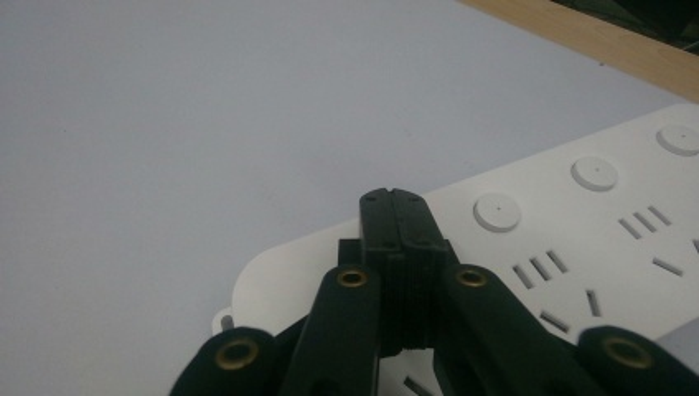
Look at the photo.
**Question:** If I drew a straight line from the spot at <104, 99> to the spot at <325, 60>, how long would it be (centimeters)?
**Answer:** Roughly 13.5 cm.

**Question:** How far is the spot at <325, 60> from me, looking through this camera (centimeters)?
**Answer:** The camera is 23.2 cm from the spot at <325, 60>.

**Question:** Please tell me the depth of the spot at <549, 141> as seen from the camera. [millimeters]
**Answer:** Maybe 185 mm.

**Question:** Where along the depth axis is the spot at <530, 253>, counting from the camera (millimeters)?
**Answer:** It's about 111 mm away.

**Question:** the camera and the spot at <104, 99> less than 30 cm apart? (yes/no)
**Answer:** Yes

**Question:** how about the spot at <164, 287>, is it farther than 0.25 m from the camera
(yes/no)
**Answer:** No

